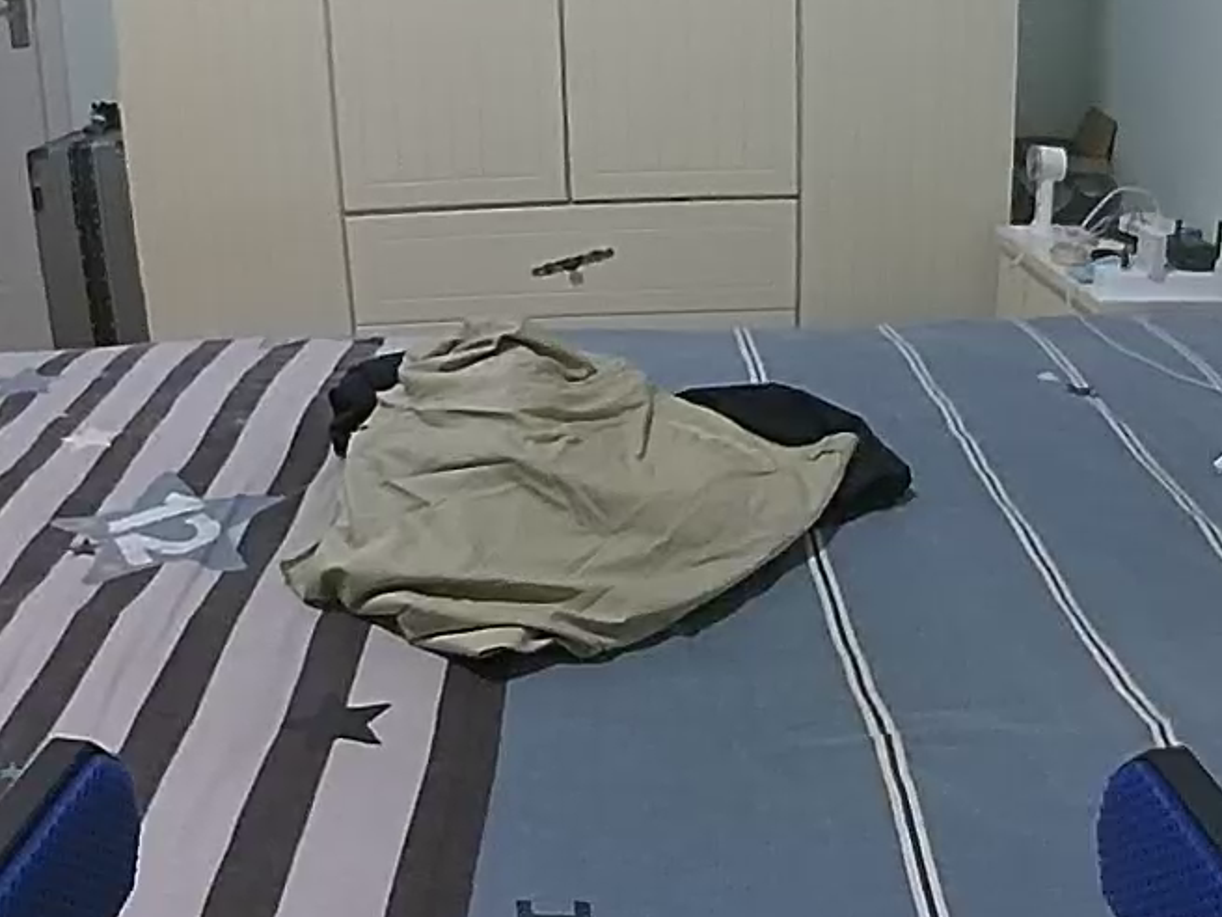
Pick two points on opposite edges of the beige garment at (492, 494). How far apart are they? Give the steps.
Physical size ≈ 33.5 cm
Endpoints: (349, 447), (746, 577)
Size in pixels = √((746 − 349)² + (577 − 447)²) = 418 px
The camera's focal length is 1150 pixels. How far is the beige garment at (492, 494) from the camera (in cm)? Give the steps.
Distance = focal length × physical size ÷ size in pixels = 1150 × 33.5 ÷ 418 = 92.2 cm
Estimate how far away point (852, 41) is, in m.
1.851
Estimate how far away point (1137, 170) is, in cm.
204.7
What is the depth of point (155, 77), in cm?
189.9
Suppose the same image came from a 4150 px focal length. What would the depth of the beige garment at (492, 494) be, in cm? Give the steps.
Distance = focal length × physical size ÷ size in pixels = 4150 × 33.5 ÷ 418 = 332.6 cm
